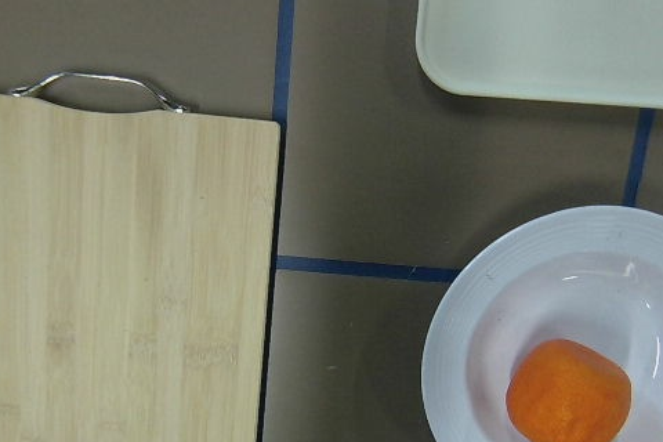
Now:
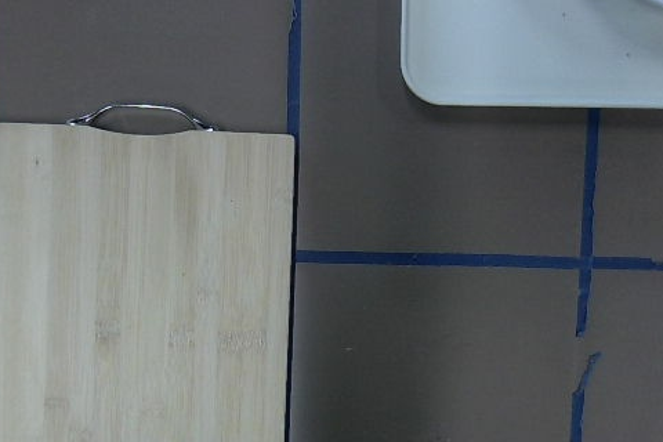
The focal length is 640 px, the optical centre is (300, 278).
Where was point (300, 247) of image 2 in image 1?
[282, 253]
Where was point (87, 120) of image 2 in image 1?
[33, 91]
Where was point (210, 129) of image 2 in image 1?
[180, 109]
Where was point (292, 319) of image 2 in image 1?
[268, 333]
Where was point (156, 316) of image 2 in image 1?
[115, 324]
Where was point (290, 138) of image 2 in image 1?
[275, 127]
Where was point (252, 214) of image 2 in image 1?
[226, 214]
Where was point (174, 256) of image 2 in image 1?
[135, 257]
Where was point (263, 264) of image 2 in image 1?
[237, 272]
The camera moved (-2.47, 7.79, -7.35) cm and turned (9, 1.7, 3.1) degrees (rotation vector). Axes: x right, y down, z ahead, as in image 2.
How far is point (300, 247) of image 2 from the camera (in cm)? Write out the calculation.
In image 1: (282, 253)
Lens distortion: small
With the camera's turn undone = (282, 253) rotated by (-9, -1.7, -3.1) degrees = (264, 355)
Shift in y = 355 - 247 = 108 px
Pixels from centre = 355 - 278 = 77 px
Depth = (focal length * move down - pixels from centre * move ahead) / shift = (640 * 7.79 - 77 * (-7.35)) / 108 = (4985.6 - (-565.95)) / 108 = 5551.55 / 108 = 51.4 cm
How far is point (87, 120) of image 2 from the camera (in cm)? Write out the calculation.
In image 1: (33, 91)
Lens distortion: small
With the camera's turn undone = (33, 91) rotated by (-9, -1.7, -3.1) degrees = (12, 209)
Shift in y = 209 - 120 = 89 px
Pixels from centre = 209 - 278 = -69 px
Depth = (focal length * move down - pixels from centre * move ahead) / shift = (640 * 7.79 - (-69) * (-7.35)) / 89 = (4985.6 - 507.15) / 89 = 4478.45 / 89 = 50.3 cm
